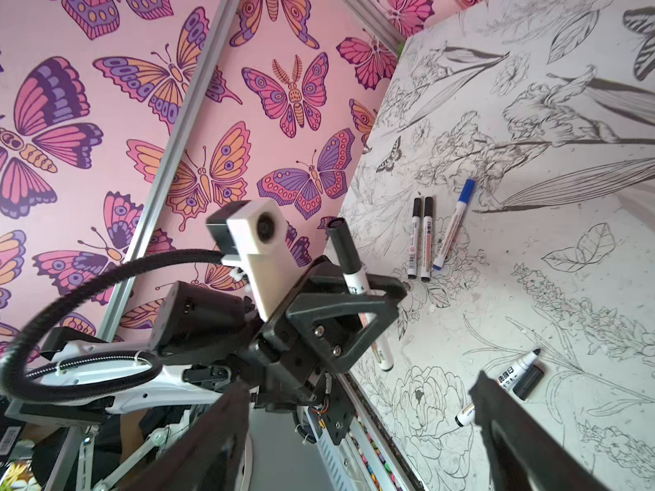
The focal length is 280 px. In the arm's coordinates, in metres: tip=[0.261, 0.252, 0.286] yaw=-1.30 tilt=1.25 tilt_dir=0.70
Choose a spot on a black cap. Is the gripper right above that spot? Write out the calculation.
Black cap: at (348, 256)
Going straight down, the gripper lands at: (602, 413)
Gap right in the image ≈ -0.038 m
Gap up in the image ≈ 0.076 m
Image right, in the arm's axes = (cos(yaw), sin(yaw)) = (cos(-1.30), sin(-1.30)) = (0.267, -0.964)
Image up, in the arm's axes = (-sin(yaw), cos(yaw)) = (0.964, 0.267)
Move = gap right × image right + gap up × image up = -0.038 × (0.267, -0.964) + 0.076 × (0.964, 0.267) = (0.063, 0.057) m
New position = tip + move = (0.261, 0.252) + (0.063, 0.057) = (0.324, 0.309) m
Length of the move = √(0.063² + 0.057²) = 0.085 m
Lined up (within 0.02 m)? 0.085 ≥ 0.02, so no
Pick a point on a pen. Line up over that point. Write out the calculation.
Pen: at (465, 197)
Going straight down, the gripper lands at: (602, 413)
Gap right in the image ≈ -0.061 m
Gap up in the image ≈ 0.264 m
Image right, in the arm's axes = (cos(yaw), sin(yaw)) = (cos(-1.30), sin(-1.30)) = (0.267, -0.964)
Image up, in the arm's axes = (-sin(yaw), cos(yaw)) = (0.964, 0.267)
Move = gap right × image right + gap up × image up = -0.061 × (0.267, -0.964) + 0.264 × (0.964, 0.267) = (0.238, 0.129) m
New position = tip + move = (0.261, 0.252) + (0.238, 0.129) = (0.499, 0.381) m
Length of the move = √(0.238² + 0.129²) = 0.271 m
Lined up before moving (within 0.02 m)? 0.271 ≥ 0.02, so no
